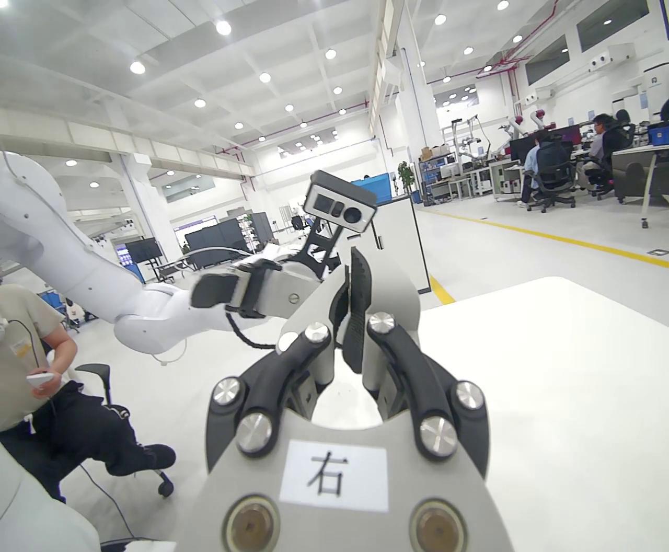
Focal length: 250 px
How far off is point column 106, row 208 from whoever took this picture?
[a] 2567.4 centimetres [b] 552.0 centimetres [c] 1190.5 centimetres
[b]

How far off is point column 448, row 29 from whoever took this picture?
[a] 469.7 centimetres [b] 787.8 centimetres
[a]

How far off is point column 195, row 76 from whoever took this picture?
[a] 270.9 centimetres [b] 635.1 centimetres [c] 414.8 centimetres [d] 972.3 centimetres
[c]

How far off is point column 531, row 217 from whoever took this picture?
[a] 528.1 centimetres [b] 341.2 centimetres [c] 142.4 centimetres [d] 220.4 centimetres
[b]

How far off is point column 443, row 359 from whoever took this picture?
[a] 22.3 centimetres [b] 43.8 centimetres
[b]

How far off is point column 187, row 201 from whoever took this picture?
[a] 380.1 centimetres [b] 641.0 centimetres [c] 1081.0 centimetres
[b]

